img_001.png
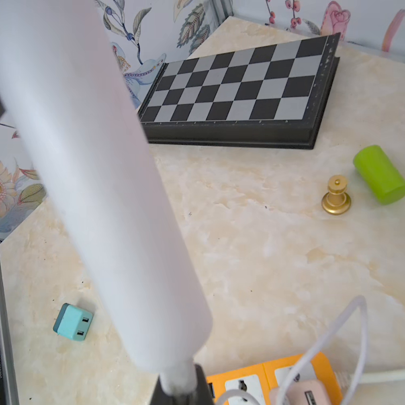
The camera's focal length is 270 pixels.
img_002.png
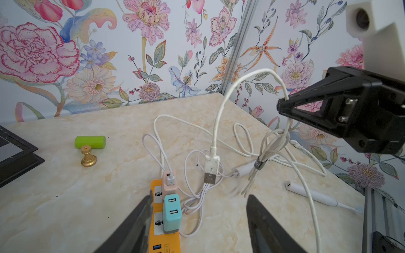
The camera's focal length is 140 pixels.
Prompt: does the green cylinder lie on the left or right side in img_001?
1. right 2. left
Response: 1

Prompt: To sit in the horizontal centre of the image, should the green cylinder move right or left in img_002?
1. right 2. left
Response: 1

